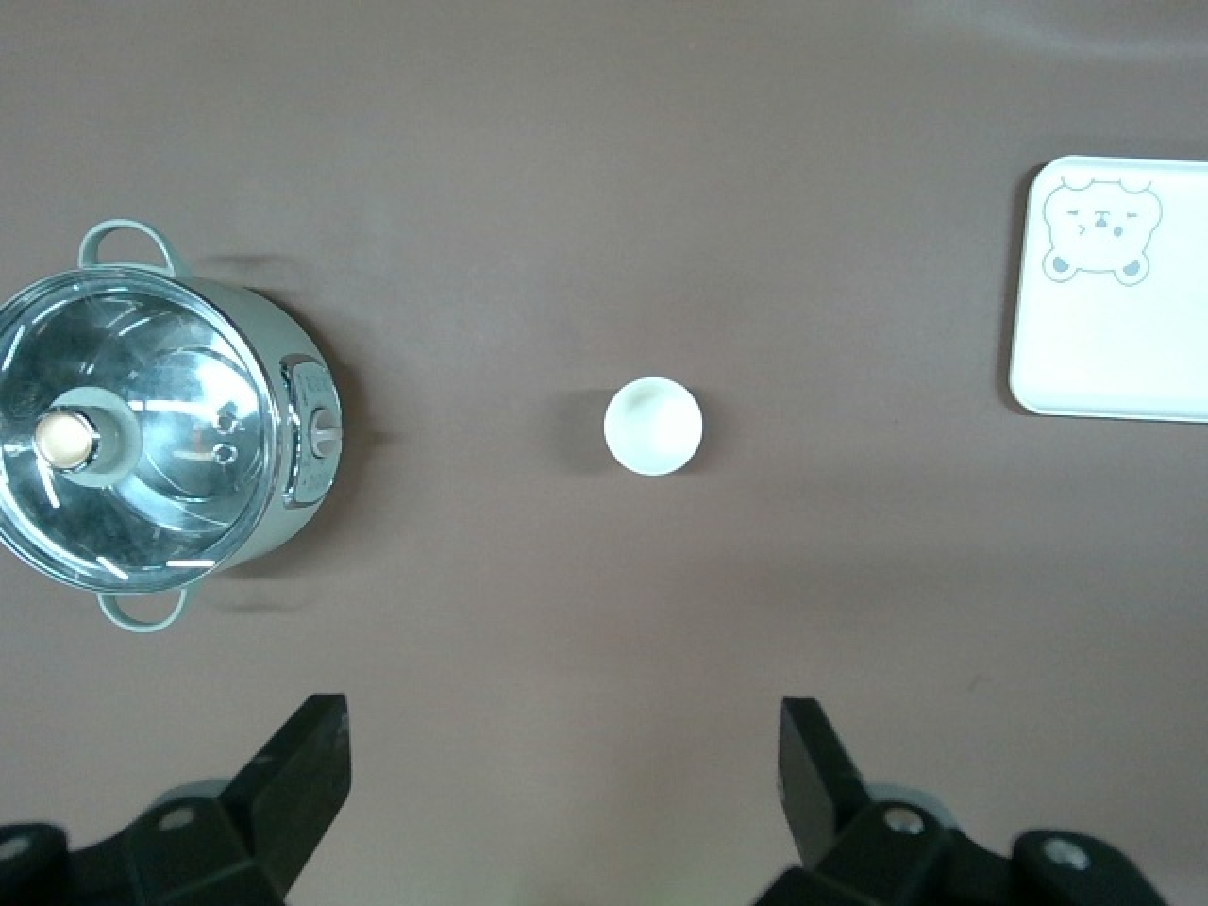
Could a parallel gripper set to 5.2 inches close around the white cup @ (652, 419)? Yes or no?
yes

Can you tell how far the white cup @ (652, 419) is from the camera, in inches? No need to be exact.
about 23 inches

